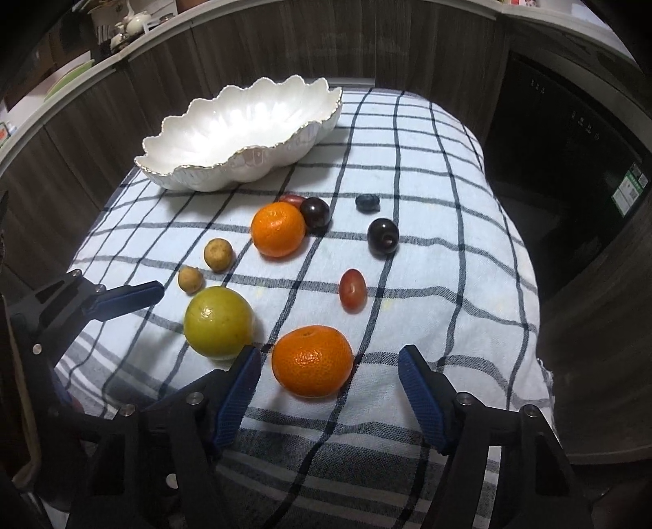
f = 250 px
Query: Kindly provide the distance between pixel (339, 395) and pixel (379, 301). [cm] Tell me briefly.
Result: The direct distance between pixel (339, 395) and pixel (379, 301) works out to 7.2 cm.
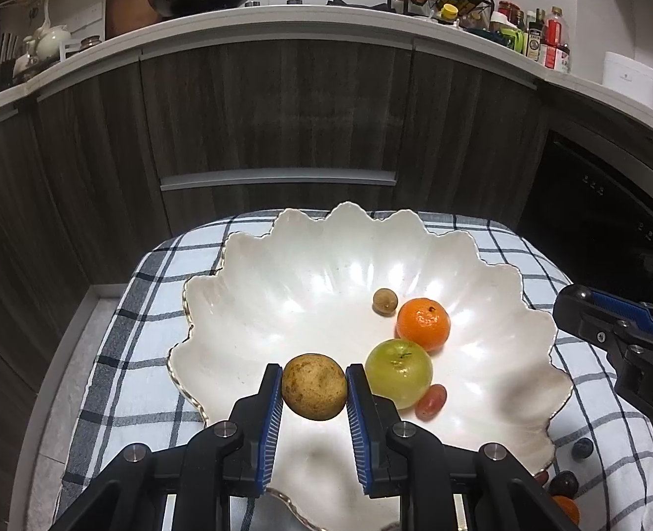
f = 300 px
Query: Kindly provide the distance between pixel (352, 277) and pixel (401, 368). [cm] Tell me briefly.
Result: The direct distance between pixel (352, 277) and pixel (401, 368) works out to 13.2 cm.
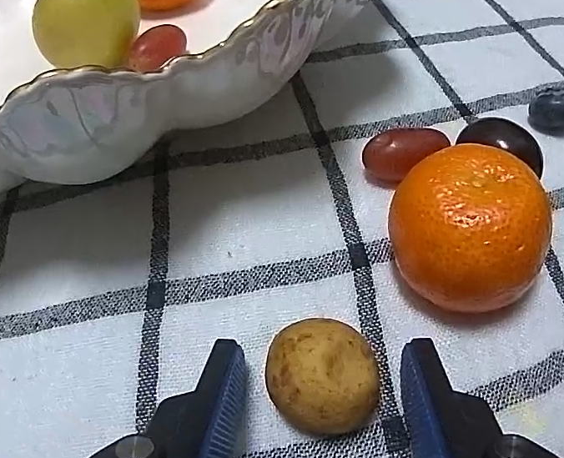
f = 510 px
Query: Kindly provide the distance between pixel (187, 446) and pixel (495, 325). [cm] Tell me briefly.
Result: The direct distance between pixel (187, 446) and pixel (495, 325) works out to 8.8 cm.
